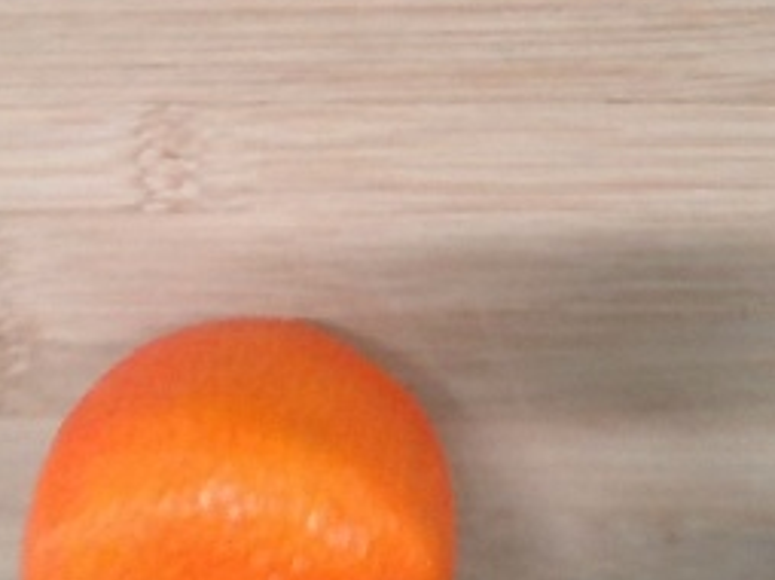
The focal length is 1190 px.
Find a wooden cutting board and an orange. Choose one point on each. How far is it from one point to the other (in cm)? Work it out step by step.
Wooden cutting board: at (703, 35), depth ≈ 19.4 cm
Orange: at (242, 514), depth ≈ 16.1 cm
Difference in the image plane ≈ 10.2 cm
Depth difference = 19.4 − 16.1 = 3.3 cm
Total distance = √(difference in the image plane² + depth difference²) = √(10.2² + 3.3²) = 10.7 cm
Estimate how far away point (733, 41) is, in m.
0.19
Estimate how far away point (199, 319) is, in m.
0.21
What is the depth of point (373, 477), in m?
0.17
